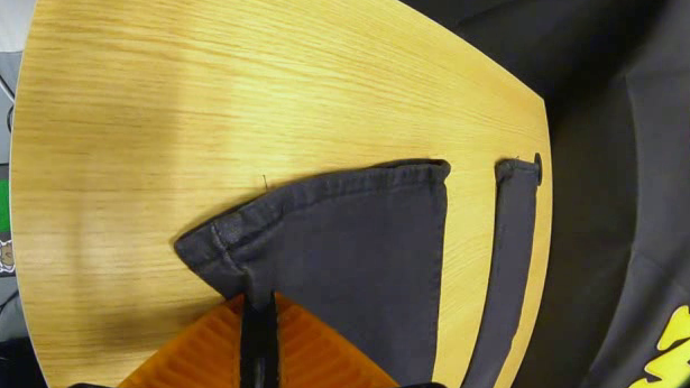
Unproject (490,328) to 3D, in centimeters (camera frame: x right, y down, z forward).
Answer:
(17.2, 17.2, 35.9)

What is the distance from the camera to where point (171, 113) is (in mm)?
113

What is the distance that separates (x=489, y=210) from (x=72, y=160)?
333 mm

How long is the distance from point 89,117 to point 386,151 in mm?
156

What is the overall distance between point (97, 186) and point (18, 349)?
0.796 metres

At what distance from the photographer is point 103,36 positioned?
0.094 metres

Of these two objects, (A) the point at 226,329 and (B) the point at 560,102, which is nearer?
(A) the point at 226,329

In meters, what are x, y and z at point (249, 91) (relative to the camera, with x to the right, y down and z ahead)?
(-0.039, -0.048, 0.139)

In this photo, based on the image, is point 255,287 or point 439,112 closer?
point 255,287

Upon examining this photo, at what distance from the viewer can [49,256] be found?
0.282 ft

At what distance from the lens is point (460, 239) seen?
11.02 inches

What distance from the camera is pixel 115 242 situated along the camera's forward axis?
0.335 feet

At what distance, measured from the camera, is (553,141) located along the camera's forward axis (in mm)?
633

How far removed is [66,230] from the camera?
90 mm

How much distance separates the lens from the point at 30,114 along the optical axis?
79mm

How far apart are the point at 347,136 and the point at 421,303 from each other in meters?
0.130

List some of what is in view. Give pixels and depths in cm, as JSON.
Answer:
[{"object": "wooden table", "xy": [177, 83], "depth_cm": 11.5}]

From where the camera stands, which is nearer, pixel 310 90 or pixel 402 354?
pixel 310 90
